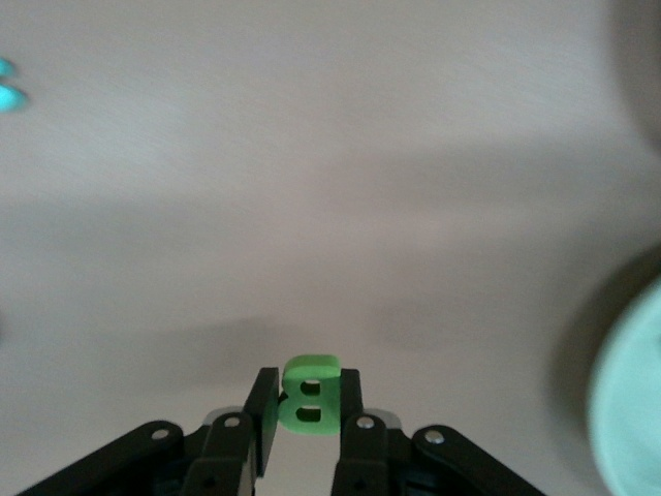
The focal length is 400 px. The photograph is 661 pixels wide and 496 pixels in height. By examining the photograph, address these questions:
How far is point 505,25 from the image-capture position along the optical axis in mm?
193

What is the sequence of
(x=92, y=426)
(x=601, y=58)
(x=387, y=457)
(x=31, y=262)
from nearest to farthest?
(x=387, y=457), (x=601, y=58), (x=31, y=262), (x=92, y=426)

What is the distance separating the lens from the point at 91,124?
0.205m

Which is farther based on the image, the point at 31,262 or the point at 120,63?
the point at 31,262

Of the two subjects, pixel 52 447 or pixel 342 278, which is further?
pixel 52 447

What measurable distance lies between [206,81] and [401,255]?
136mm

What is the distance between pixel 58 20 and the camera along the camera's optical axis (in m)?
0.193

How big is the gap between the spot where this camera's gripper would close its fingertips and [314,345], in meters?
0.071

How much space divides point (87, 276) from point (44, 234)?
3.2 cm

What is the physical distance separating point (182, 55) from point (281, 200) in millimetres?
86

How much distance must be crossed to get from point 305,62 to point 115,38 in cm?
9.4

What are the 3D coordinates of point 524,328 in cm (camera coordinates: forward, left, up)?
(23.2, -11.1, -4.4)

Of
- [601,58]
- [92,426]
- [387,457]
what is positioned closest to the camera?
[387,457]

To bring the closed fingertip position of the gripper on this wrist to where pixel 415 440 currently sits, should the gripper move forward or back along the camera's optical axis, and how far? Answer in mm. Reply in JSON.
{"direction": "back", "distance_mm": 55}

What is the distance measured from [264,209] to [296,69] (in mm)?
72

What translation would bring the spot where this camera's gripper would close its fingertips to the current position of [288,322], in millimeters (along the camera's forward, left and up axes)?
(67, 16, 22)

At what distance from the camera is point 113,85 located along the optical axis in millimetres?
200

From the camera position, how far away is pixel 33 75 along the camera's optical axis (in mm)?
199

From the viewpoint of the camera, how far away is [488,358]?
23.7 cm

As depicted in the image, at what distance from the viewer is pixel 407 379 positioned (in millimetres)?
240

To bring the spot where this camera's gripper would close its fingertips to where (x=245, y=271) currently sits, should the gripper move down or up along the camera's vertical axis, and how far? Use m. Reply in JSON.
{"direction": "up", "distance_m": 0.052}

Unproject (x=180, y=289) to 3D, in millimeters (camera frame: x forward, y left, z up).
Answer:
(227, 87, -21)

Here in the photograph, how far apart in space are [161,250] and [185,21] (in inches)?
4.62

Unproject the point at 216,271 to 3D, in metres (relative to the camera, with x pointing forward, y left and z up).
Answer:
(0.224, 0.066, -0.010)

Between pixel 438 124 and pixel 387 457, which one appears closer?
pixel 387 457

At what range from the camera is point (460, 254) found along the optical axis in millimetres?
221

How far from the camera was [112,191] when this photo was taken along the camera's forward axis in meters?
0.213
